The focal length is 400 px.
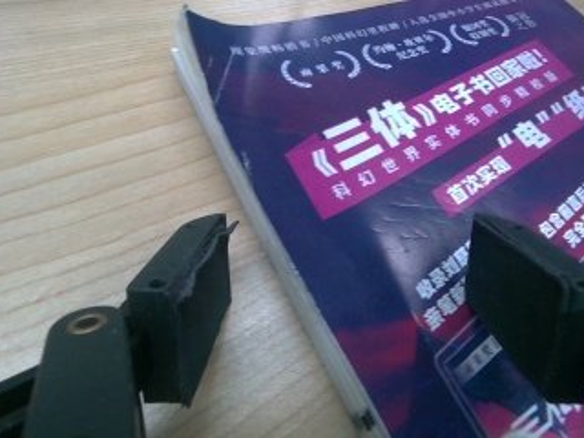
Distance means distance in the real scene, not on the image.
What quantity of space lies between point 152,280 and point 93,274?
4.9cm

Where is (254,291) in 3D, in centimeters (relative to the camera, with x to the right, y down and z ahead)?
(-1.0, 2.0, 10.9)

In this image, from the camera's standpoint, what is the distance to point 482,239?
0.272ft

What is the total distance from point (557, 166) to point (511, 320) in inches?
3.16

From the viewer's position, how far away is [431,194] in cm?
11.7

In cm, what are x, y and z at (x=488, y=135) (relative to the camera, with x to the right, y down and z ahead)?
(6.7, -2.8, 13.2)

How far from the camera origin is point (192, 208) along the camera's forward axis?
0.119m

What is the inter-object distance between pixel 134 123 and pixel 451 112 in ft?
0.352

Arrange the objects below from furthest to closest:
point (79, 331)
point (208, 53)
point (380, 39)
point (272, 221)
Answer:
point (380, 39) > point (208, 53) > point (272, 221) > point (79, 331)

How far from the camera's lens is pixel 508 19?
168 mm

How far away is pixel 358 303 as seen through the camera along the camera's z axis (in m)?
0.096

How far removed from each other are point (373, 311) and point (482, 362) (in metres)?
0.029

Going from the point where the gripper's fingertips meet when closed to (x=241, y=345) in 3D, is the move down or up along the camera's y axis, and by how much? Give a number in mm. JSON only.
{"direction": "down", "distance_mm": 25}

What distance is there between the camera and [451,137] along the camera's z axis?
12.9 centimetres

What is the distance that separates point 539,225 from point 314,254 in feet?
0.230

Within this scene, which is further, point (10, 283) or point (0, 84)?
point (0, 84)

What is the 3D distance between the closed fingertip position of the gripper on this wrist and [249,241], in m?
0.026

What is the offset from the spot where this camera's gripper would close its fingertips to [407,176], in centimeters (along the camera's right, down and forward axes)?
(2.1, -2.1, 0.7)

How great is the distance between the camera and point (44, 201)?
0.378 feet

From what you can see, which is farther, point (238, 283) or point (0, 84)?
point (0, 84)

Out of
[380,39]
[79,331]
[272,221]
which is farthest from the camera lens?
[380,39]

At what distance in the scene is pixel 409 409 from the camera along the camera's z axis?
0.281 feet

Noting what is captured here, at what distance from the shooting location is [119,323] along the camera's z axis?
6.3 cm

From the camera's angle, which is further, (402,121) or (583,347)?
(402,121)

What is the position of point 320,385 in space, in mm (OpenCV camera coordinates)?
(7, 42, 99)

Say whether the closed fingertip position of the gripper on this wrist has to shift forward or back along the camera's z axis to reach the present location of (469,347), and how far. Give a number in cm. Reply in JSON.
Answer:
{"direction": "back", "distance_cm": 1.8}

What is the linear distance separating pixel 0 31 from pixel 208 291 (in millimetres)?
137
